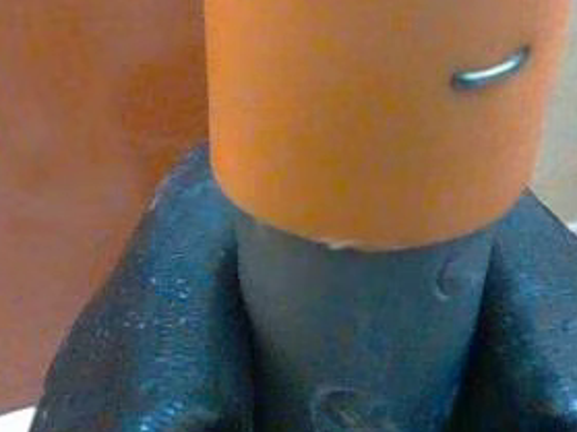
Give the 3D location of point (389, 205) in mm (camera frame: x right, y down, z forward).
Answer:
(7, -1, 58)

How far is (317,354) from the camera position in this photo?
6.7cm

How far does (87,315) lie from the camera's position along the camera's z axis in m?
0.071

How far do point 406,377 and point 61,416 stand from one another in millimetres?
26

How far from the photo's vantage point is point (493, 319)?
6.9cm

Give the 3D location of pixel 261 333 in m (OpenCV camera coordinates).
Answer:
(-0.002, 0.009, 0.069)

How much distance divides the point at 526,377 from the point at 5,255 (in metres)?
0.834

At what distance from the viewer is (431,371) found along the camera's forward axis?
69 mm

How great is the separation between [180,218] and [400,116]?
0.084 feet

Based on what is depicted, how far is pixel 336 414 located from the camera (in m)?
0.070

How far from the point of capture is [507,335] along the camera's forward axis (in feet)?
0.220

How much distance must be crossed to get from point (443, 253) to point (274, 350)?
1.7cm

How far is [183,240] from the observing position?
71mm

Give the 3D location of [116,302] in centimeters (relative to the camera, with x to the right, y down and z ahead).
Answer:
(-1.4, 0.7, 6.9)

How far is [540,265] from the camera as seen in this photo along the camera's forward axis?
70mm

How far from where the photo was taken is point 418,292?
0.063 metres
